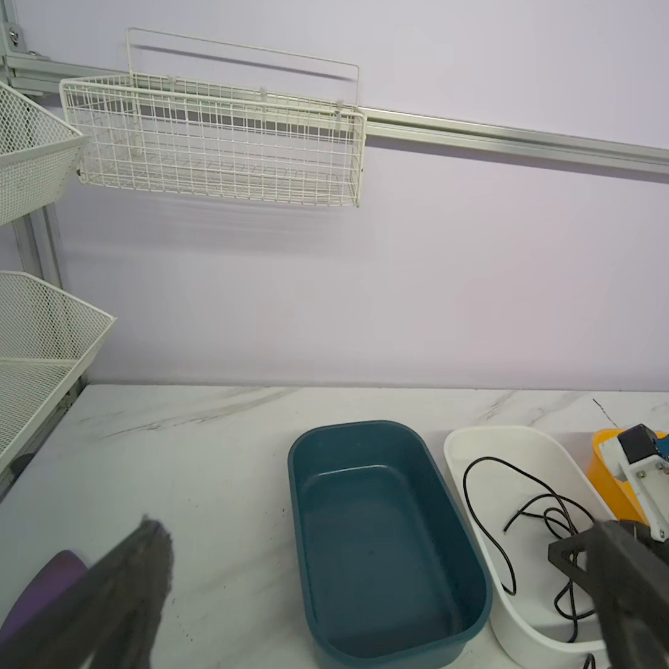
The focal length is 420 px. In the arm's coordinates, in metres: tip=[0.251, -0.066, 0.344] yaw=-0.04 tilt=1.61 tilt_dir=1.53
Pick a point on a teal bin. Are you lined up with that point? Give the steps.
Teal bin: pixel (396, 582)
Spot straight below the gripper: below the picture
Offset right in the picture ≈ 0.056 m
Offset up in the picture ≈ 0.211 m
Picture right, in the arm's axes = (cos(yaw), sin(yaw)) = (cos(-0.04), sin(-0.04)) = (0.999, -0.040)
Picture up, in the arm's axes = (-sin(yaw), cos(yaw)) = (0.040, 0.999)
Move = offset right · picture right + offset up · picture up = 0.056 · (0.999, -0.040) + 0.211 · (0.040, 0.999) = (0.064, 0.209) m
New position = tip + move = (0.251, -0.066) + (0.064, 0.209) = (0.315, 0.143) m
Length of the move = √(0.064² + 0.209²) = 0.219 m
Lined up (within 0.02 m)? 0.219 ≥ 0.02, so no
